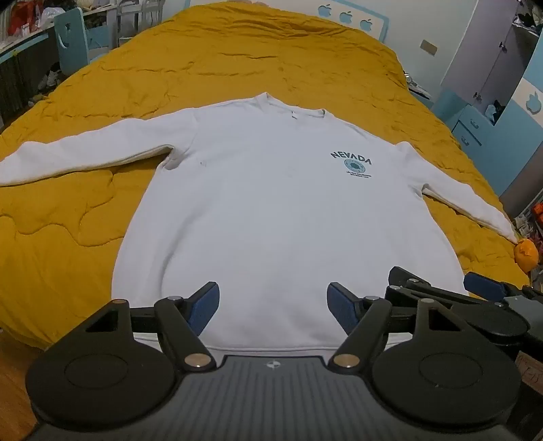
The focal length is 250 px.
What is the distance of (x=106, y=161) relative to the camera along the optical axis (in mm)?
371

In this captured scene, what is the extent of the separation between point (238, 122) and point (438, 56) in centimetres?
223.5

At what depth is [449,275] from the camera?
325 millimetres

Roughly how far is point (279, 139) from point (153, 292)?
0.41m

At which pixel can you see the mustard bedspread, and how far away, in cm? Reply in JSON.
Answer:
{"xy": [237, 57], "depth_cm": 93.0}

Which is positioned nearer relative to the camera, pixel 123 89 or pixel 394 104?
pixel 123 89

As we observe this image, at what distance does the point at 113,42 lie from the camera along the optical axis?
124.0 centimetres

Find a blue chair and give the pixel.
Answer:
(73, 44)

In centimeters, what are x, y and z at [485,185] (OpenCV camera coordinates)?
(77.2, -14.6, 65.4)

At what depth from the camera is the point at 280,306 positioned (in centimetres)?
26.2

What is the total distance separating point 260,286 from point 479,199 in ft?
2.17

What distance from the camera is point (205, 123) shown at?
51.6cm

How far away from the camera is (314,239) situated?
34.0cm

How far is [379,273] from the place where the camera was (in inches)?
12.52

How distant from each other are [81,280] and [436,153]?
0.95 meters

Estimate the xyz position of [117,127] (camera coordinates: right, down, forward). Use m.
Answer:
(-0.331, -0.217, 0.458)

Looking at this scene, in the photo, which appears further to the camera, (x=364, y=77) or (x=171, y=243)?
(x=364, y=77)

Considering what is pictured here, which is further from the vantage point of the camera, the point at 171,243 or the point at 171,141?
the point at 171,141

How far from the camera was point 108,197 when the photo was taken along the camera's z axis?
340mm

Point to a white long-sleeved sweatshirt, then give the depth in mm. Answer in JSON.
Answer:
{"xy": [271, 210], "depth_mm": 368}
